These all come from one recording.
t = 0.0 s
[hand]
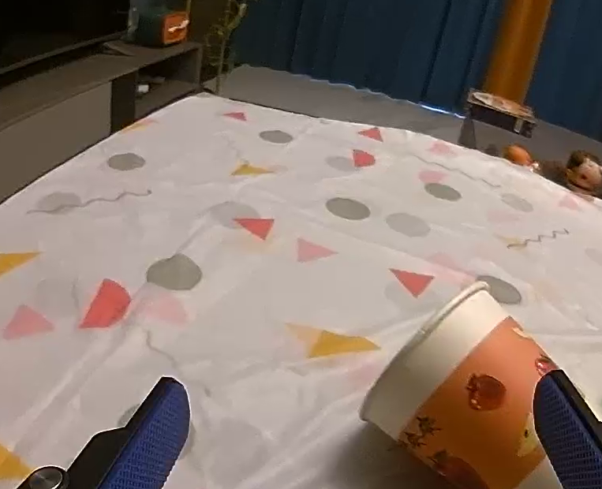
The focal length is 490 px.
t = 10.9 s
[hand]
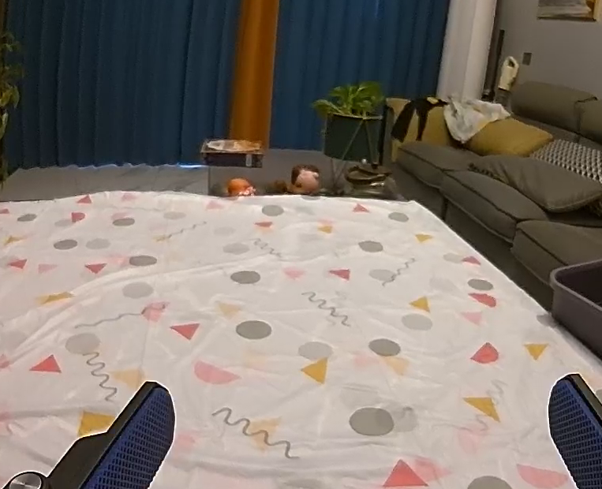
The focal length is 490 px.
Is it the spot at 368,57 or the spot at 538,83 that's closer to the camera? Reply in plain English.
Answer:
Out of the spot at 368,57 and the spot at 538,83, closest to the camera is the spot at 538,83.
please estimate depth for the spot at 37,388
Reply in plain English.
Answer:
In this image, the depth of the spot at 37,388 is roughly 12.8 in.
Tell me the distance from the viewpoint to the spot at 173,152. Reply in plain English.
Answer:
The spot at 173,152 sits 130.5 in from the camera.
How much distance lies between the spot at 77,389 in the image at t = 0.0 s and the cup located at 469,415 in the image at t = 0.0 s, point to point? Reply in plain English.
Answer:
Measured point to point, the spot at 77,389 in the image at t = 0.0 s and the cup located at 469,415 in the image at t = 0.0 s are 6.2 in apart.
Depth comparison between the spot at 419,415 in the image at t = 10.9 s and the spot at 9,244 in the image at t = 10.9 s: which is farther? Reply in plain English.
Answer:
Of the two, the spot at 419,415 in the image at t = 10.9 s and the spot at 9,244 in the image at t = 10.9 s, the farther is the spot at 9,244 in the image at t = 10.9 s.
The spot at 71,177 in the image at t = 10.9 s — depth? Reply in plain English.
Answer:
From where the picture was taken, the spot at 71,177 in the image at t = 10.9 s is about 117.2 in away.
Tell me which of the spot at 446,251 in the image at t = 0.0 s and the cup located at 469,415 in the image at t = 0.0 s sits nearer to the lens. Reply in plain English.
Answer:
Of the spot at 446,251 in the image at t = 0.0 s and the cup located at 469,415 in the image at t = 0.0 s, the shallower in depth is the cup located at 469,415 in the image at t = 0.0 s.
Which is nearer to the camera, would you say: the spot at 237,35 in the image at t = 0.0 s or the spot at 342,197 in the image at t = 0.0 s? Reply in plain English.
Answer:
Of the spot at 237,35 in the image at t = 0.0 s and the spot at 342,197 in the image at t = 0.0 s, the camera is closer to the spot at 342,197 in the image at t = 0.0 s.
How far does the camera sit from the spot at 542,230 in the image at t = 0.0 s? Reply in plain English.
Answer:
Relative to the camera, the spot at 542,230 in the image at t = 0.0 s sits at a depth of 14.4 in.
